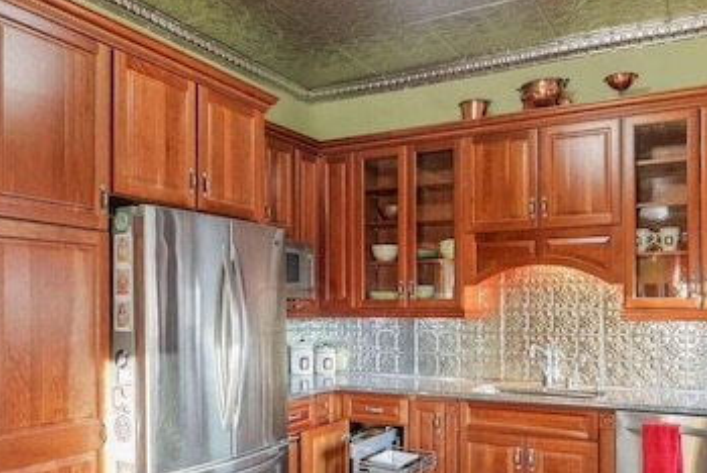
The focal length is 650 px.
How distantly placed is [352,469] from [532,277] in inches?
60.9

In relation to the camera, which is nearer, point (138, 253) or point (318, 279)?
point (138, 253)

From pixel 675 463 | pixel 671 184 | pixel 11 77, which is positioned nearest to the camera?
pixel 11 77

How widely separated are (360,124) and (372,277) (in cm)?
115

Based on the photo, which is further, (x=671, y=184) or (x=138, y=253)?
(x=671, y=184)

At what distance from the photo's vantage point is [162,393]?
2.46 metres

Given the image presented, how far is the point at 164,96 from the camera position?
280 centimetres

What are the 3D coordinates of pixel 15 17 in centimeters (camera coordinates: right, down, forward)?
(-111, -71, 229)

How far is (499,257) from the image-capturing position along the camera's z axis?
3.71 metres

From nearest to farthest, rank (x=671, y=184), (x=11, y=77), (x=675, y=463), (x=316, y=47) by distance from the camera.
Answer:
(x=11, y=77) → (x=675, y=463) → (x=671, y=184) → (x=316, y=47)

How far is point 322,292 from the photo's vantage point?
4169mm

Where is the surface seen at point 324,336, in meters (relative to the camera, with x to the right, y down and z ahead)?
(-0.20, 0.69, 4.44)

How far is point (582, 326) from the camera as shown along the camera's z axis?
3.69 m

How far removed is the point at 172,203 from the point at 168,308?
1.61ft

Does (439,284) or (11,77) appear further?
(439,284)

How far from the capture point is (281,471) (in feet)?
9.89

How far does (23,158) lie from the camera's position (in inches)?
89.4

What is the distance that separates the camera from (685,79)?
141 inches

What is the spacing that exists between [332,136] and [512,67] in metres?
1.33

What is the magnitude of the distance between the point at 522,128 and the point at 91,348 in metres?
2.48

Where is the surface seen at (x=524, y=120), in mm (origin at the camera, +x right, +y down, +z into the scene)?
(941, -625, 3651)

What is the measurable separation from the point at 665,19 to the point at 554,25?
571mm

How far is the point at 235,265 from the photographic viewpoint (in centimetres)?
285
